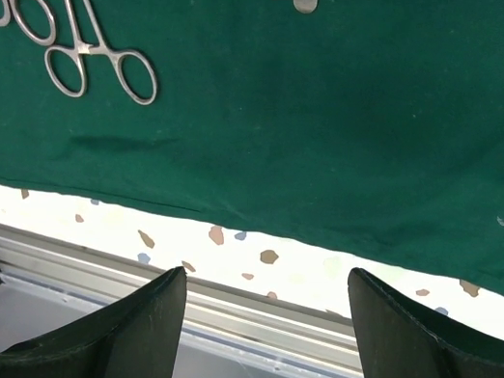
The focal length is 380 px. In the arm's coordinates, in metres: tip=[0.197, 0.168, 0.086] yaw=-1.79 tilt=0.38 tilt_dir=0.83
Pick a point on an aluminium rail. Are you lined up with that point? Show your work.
Aluminium rail: pixel (272, 323)
Spot straight below the gripper: (313, 177)
Error right in the image ≈ -0.026 m
Error up in the image ≈ -0.153 m
Image right, in the arm's axes = (cos(yaw), sin(yaw)) = (cos(-1.79), sin(-1.79)) = (-0.217, -0.976)
Image up, in the arm's axes = (-sin(yaw), cos(yaw)) = (0.976, -0.217)
Move = error right * image right + error up * image up = -0.026 * (-0.217, -0.976) + (-0.153) * (0.976, -0.217) = (-0.144, 0.059) m
New position = tip + move = (0.197, 0.168) + (-0.144, 0.059) = (0.053, 0.227) m
Distance to move = sqrt((-0.144)^2 + 0.059^2) = 0.156 m
Lined up (within 0.02 m)? 0.156 >= 0.02, so no
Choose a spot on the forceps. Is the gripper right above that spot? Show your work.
Forceps: pixel (83, 51)
Spot straight below the gripper: (313, 177)
Error right in the image ≈ -0.129 m
Error up in the image ≈ 0.054 m
Image right, in the arm's axes = (cos(yaw), sin(yaw)) = (cos(-1.79), sin(-1.79)) = (-0.217, -0.976)
Image up, in the arm's axes = (-sin(yaw), cos(yaw)) = (0.976, -0.217)
Move = error right * image right + error up * image up = -0.129 * (-0.217, -0.976) + 0.054 * (0.976, -0.217) = (0.081, 0.114) m
New position = tip + move = (0.197, 0.168) + (0.081, 0.114) = (0.278, 0.282) m
Distance to move = sqrt(0.081^2 + 0.114^2) = 0.140 m
Lined up (within 0.02 m)? 0.140 >= 0.02, so no
